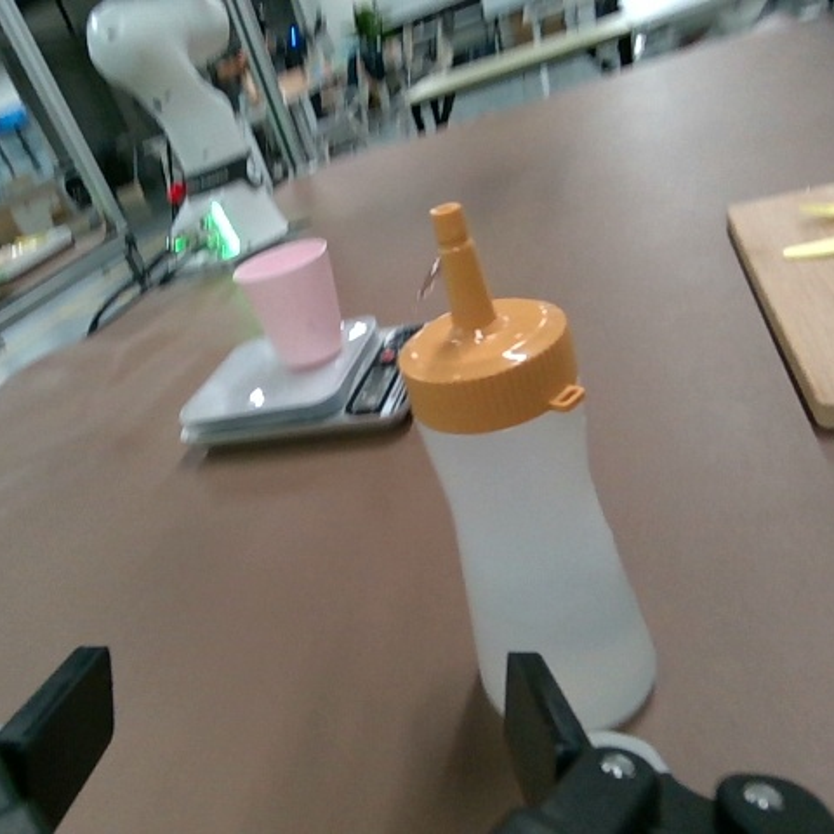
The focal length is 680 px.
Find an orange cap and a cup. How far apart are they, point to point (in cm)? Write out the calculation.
Orange cap: pixel (487, 365), depth ≈ 18.7 cm
Cup: pixel (287, 282), depth ≈ 49.5 cm
Gap in the image plane ≈ 12.3 cm
Depth gap = 49.5 − 18.7 = 30.8 cm
Total distance = √(gap in the image plane² + depth gap²) = √(12.3² + 30.8²) = 33.2 cm
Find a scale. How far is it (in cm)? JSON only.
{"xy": [256, 400], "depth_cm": 52.5}
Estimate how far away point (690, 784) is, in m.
0.230
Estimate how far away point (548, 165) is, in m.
0.990
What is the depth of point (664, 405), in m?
0.412
